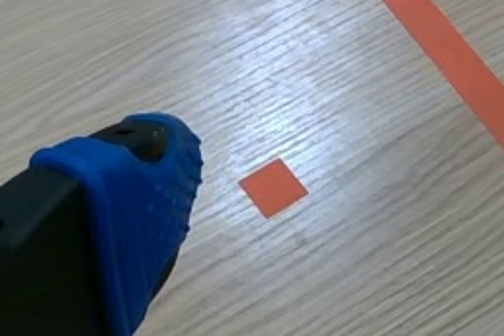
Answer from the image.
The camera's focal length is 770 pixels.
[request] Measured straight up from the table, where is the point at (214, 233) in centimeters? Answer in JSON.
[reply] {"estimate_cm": 0.0}
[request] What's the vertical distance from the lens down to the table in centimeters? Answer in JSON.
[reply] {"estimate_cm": 28.5}
